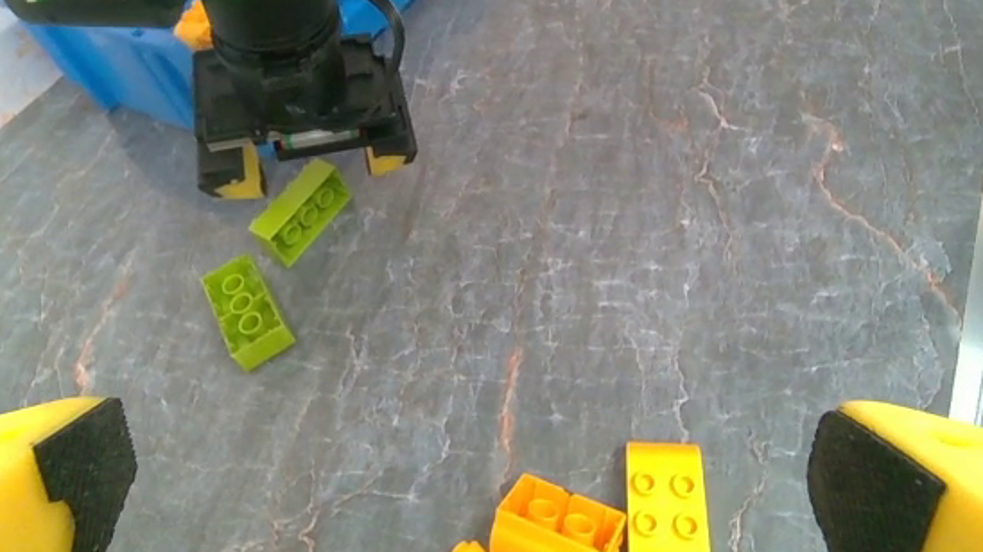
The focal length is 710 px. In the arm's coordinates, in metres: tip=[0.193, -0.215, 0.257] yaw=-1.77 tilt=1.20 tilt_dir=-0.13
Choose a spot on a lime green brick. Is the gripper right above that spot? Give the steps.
Lime green brick: pixel (250, 321)
Spot straight below the gripper: below the image
Offset right in the image: about -0.170 m
Offset up in the image: about 0.169 m
Image right, in the arm's axes = (cos(yaw), sin(yaw)) = (cos(-1.77), sin(-1.77)) = (-0.198, -0.980)
Image up, in the arm's axes = (-sin(yaw), cos(yaw)) = (0.980, -0.198)
Move = offset right * image right + offset up * image up = -0.170 * (-0.198, -0.980) + 0.169 * (0.980, -0.198) = (0.199, 0.133) m
New position = tip + move = (0.193, -0.215) + (0.199, 0.133) = (0.392, -0.082) m
Length of the move = sqrt(0.199^2 + 0.133^2) = 0.239 m
Lined up (within 0.02 m)? 0.239 >= 0.02, so no
